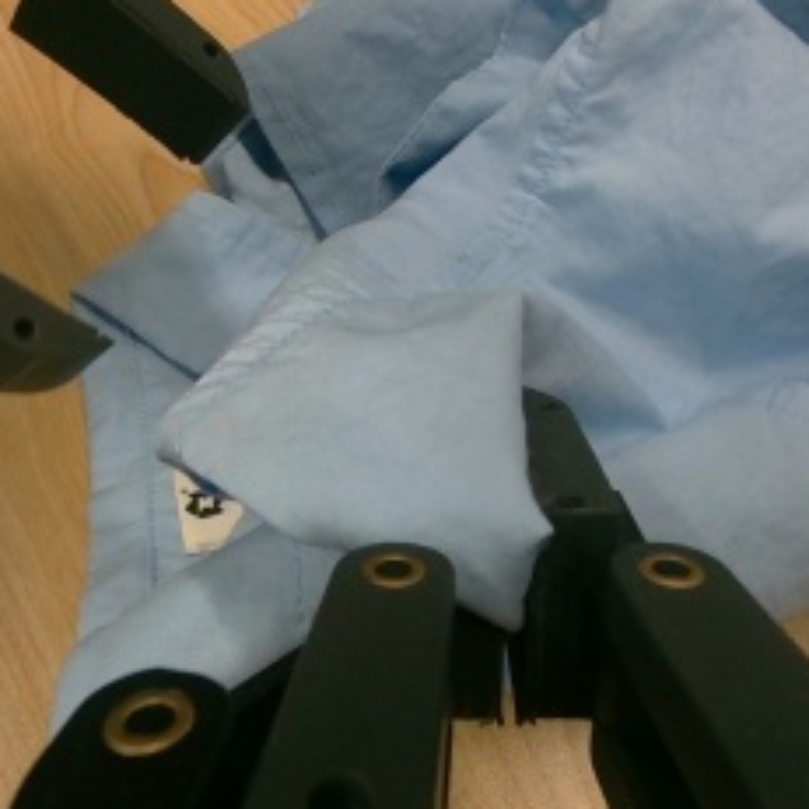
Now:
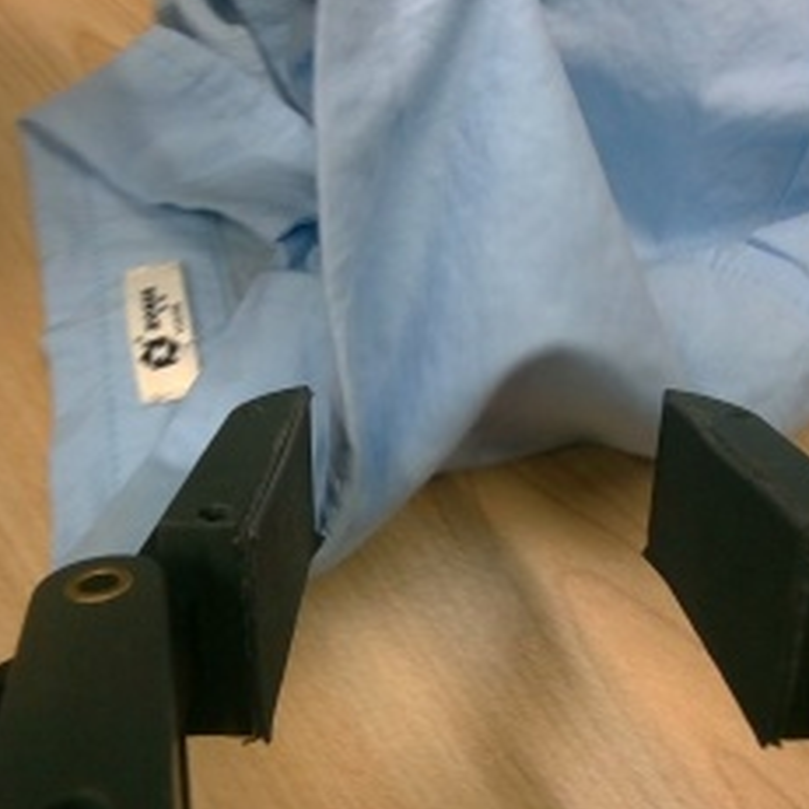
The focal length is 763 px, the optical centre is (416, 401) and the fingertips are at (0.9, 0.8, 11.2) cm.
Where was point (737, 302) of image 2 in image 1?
[795, 446]
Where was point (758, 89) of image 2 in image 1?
out of view
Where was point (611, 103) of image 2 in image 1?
[658, 235]
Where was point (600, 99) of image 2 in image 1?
[647, 231]
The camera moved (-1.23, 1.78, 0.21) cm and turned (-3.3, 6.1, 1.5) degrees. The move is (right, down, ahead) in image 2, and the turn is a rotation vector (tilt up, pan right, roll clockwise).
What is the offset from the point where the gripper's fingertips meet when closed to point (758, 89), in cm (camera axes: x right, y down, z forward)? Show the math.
In image 1: out of view, so can't triangulate
Depth ~ 13.9 cm
Right of the camera = (x - centre x) * depth / focal length = (758 - 416) * 13.9 / 763 = 6.2 cm
Down from the camera = (y - centre y) * depth / focal length = (89 - 401) * 13.9 / 763 = -5.7 cm
From the fingertips = (right, down, depth) - fingertips = (6.2, -5.7, 13.9) - (0.9, 0.8, 11.2) = (5.3, -6.5, 2.7) cm
Between the fingers? no
